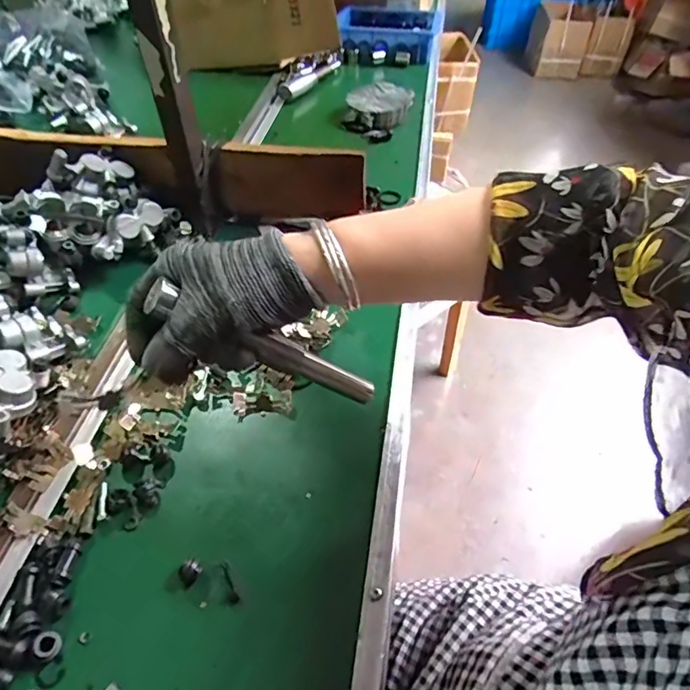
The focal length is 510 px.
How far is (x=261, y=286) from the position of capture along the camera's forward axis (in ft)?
0.96

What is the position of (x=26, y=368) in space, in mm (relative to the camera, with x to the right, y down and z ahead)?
(-282, 21, 448)

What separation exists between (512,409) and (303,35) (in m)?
0.97

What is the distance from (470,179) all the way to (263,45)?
121.3cm

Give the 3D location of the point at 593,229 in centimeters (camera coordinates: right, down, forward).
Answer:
(14.9, -6.9, 30.3)

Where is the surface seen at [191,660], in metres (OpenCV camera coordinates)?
(-0.103, 0.212, 0.339)

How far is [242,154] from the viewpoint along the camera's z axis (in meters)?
0.59

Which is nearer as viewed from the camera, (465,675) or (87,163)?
(465,675)

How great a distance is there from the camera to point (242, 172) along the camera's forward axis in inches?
24.07

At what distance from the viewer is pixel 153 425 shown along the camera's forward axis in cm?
45.4

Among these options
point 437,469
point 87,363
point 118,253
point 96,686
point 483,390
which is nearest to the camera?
point 96,686

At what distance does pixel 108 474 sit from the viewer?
1.391 feet

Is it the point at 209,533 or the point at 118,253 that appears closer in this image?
the point at 209,533

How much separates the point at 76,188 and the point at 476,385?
1.05 meters

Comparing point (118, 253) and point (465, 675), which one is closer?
point (465, 675)

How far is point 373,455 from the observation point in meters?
0.44

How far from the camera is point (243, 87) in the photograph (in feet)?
3.01

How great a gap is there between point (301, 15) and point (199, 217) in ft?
1.76

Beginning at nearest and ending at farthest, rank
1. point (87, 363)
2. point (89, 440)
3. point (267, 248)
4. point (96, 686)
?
point (267, 248), point (96, 686), point (89, 440), point (87, 363)

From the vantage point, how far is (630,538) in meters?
1.11

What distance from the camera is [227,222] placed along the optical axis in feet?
2.14

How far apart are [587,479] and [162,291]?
1.13 meters

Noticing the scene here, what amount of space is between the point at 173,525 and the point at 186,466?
5.1cm
